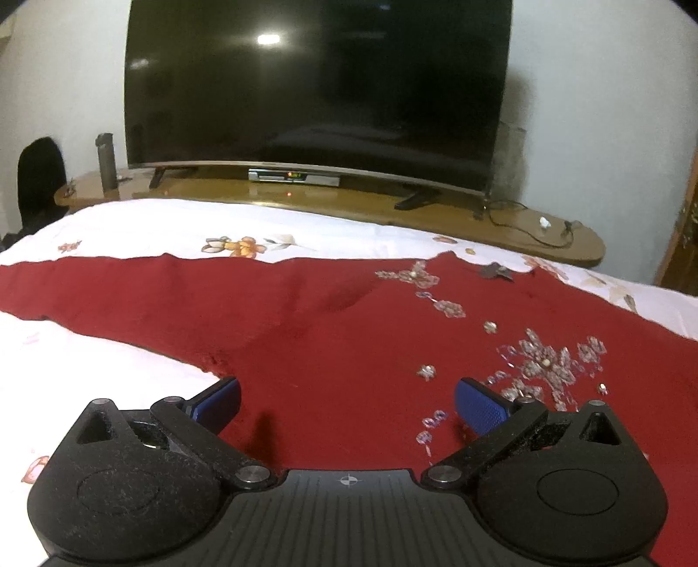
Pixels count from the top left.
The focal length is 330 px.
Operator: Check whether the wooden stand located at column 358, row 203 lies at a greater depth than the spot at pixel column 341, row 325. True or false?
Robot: true
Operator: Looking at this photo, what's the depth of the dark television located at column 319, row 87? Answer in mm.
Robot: 723 millimeters
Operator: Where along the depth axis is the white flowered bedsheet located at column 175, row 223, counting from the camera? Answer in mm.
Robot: 385 millimeters
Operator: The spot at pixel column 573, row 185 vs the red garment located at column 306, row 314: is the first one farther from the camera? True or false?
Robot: true
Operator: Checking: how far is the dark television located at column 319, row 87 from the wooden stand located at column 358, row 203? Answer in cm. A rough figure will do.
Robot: 34 centimeters
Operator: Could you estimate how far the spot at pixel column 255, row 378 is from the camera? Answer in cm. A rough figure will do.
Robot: 20 centimeters
